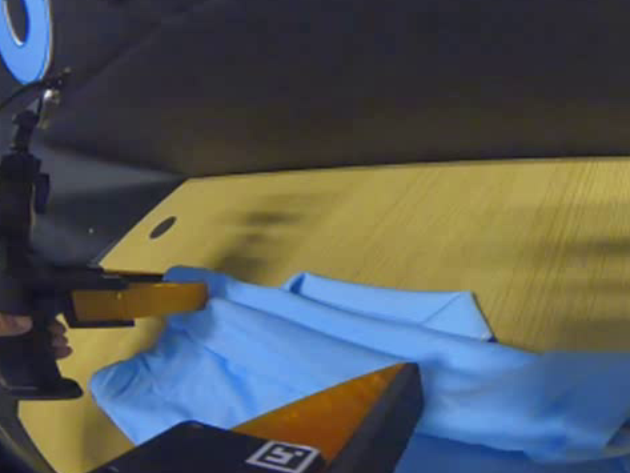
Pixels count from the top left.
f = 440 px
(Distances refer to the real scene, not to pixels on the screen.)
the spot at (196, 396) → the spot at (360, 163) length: 12.6 in
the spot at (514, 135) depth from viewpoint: 12.7 in
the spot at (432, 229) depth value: 13.4 in
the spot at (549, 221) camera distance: 11.0 in
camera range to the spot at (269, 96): 16.2 in
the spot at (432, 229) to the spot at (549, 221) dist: 3.9 in
